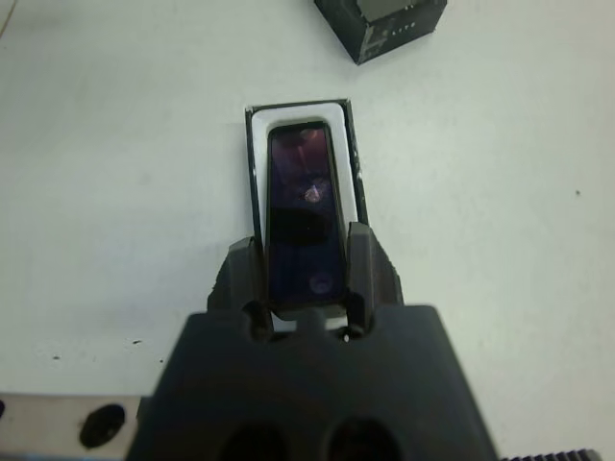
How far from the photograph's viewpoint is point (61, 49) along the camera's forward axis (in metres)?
0.16

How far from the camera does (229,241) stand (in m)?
0.14

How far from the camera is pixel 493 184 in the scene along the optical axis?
0.16 meters

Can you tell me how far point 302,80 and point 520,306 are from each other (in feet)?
0.56

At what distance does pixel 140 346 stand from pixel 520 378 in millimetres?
184

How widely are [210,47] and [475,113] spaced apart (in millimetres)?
156

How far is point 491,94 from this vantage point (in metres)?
0.17

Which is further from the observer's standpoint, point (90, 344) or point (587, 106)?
point (587, 106)

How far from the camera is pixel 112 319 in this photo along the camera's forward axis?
0.442 ft

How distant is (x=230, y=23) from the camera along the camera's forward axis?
0.542 ft

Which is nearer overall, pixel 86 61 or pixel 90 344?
pixel 90 344

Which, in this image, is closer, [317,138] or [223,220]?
[317,138]

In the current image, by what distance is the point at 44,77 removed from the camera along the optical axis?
6.06 inches

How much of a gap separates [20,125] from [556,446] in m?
0.32

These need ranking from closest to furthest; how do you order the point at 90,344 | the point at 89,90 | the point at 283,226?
the point at 283,226 < the point at 90,344 < the point at 89,90

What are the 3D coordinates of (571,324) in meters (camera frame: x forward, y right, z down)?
(0.145, 0.131, 0.040)

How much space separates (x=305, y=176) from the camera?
11.8 cm

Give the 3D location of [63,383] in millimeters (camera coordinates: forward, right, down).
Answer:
(129, -117, 64)

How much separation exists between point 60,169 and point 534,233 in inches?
9.96

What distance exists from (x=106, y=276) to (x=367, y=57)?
0.18 meters

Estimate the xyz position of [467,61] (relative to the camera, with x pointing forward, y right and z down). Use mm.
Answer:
(169, 90, -110)

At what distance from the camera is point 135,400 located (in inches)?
5.09

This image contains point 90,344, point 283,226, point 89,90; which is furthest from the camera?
point 89,90
